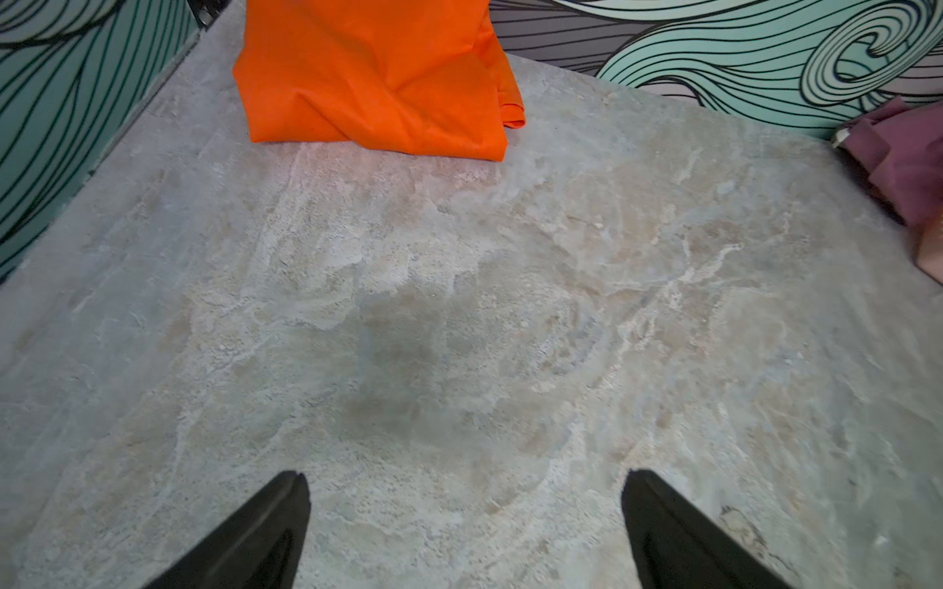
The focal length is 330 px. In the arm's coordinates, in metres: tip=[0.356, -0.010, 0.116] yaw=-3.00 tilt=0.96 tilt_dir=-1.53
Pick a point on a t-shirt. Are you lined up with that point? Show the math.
T-shirt: at (376, 77)
Where the gripper would land if lowered straight down: (437, 485)
Offset right in the image: about -0.063 m
Offset up in the image: about 0.272 m
Image right, in the arm's axes = (cos(yaw), sin(yaw)) = (cos(-3.00), sin(-3.00)) = (-0.990, -0.141)
Image up, in the arm's axes = (-sin(yaw), cos(yaw)) = (0.141, -0.990)
Move = offset right * image right + offset up * image up = -0.063 * (-0.990, -0.141) + 0.272 * (0.141, -0.990) = (0.101, -0.260) m
Target = tip + move = (0.356, -0.010) + (0.101, -0.260) = (0.457, -0.270) m
Length of the move = sqrt(0.101^2 + (-0.260)^2) = 0.279 m
Lined up (within 0.02 m)? 0.279 >= 0.02, so no
